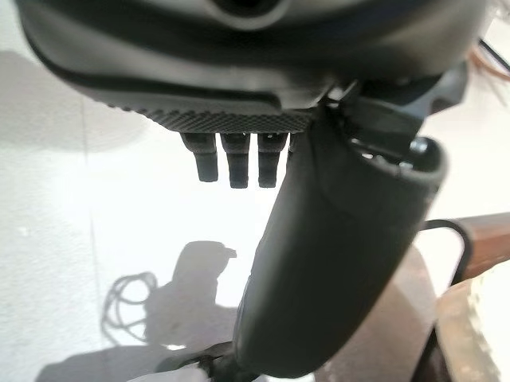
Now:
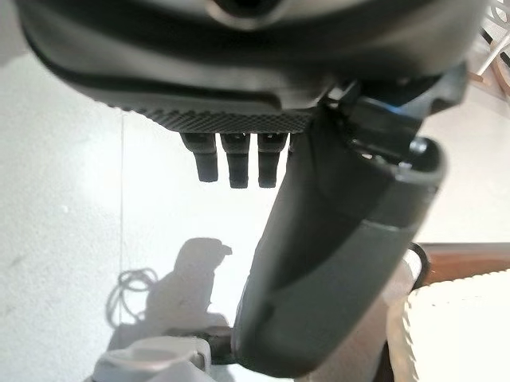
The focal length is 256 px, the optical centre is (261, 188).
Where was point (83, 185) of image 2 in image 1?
[43, 201]
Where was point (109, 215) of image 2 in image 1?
[79, 232]
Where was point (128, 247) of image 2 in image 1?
[106, 267]
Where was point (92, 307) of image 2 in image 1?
[68, 345]
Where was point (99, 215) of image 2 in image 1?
[66, 234]
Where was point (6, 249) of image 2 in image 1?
out of view
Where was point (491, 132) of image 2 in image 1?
[483, 97]
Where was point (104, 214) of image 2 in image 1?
[73, 232]
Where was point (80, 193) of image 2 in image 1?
[41, 211]
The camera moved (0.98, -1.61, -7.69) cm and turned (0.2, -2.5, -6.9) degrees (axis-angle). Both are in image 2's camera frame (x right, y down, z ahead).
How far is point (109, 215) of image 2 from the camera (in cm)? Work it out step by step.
Match in image 1: (79, 232)
Lens distortion: small
Corrected for the turn = (79, 232) rotated by (-0.2, 2.5, 6.9) degrees = (91, 211)
Disparity in x = 91 − 109 = -18 px
Pixels from centre = 91 − 261 = -170 px
Depth = (focal length × move right − pixels from centre × move ahead) ÷ disparity = (256 × 0.98 − (-170) × (-7.69)) ÷ (-18) = (250.88 − 1307.3) ÷ (-18) = -1056.42 ÷ (-18) = 58.7 cm
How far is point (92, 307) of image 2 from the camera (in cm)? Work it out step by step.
Match in image 1: (68, 345)
Lens distortion: small
Corrected for the turn = (68, 345) rotated by (-0.2, 2.5, 6.9) degrees = (68, 318)
Disparity in x = 68 − 92 = -24 px
Pixels from centre = 68 − 261 = -193 px
Depth = (focal length × move right − pixels from centre × move ahead) ÷ disparity = (256 × 0.98 − (-193) × (-7.69)) ÷ (-24) = (250.88 − 1484.17) ÷ (-24) = -1233.29 ÷ (-24) = 51.4 cm
